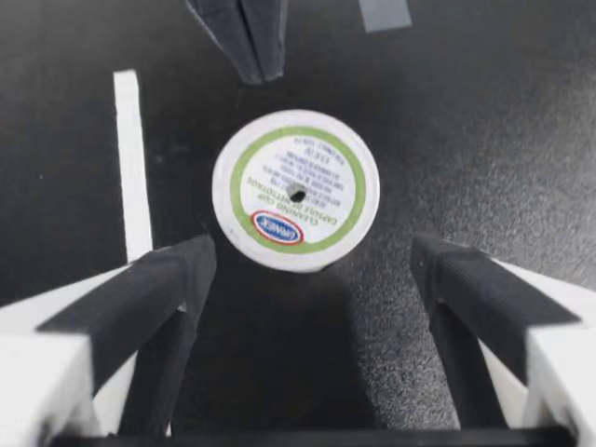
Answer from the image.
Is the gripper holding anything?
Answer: No, its jaws look open and aren't holding anything.
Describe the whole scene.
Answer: A round white item with a green ring and a small blue and red logo on its lid sits on a dark surface, with a small dark hole at its center. Two dark and white gripper fingers reach in from the bottom corners. A thin white strip lies on the left, and dark and grey pieces show at the top edge.
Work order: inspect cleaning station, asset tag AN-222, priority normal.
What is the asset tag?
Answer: The asset tag is AN-222.
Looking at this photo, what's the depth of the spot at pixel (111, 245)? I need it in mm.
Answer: Roughly 216 mm from the viewpoint.
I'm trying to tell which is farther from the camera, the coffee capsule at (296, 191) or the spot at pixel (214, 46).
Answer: The spot at pixel (214, 46) is further.
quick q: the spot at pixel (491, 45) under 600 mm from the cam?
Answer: yes
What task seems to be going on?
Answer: The gripper seems to be lining up to pick up a small round item from a dark surface.
